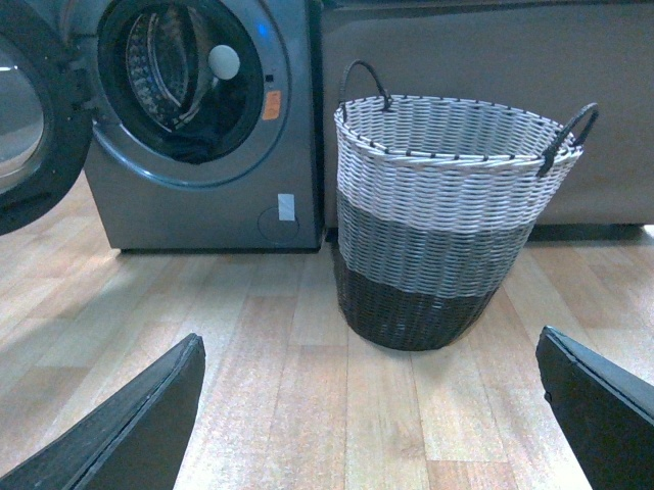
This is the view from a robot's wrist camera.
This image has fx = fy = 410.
Input: Tell me the distance between point (266, 371) and point (305, 373). Answer in inches.
Output: Approximately 3.1 inches.
Input: Estimate how far point (88, 37) lies from point (269, 346) in the physical scene. Answer in inches.
Output: My estimate is 29.0 inches.
Input: Guess how far point (88, 37) is from the lens. Answer in inches.
Output: About 32.2 inches from the camera.
Input: does the camera sit more than 80 inches from point (266, 371)
Output: No.
Input: is point (586, 378) more distant from the lens than point (269, 346)
Output: No.
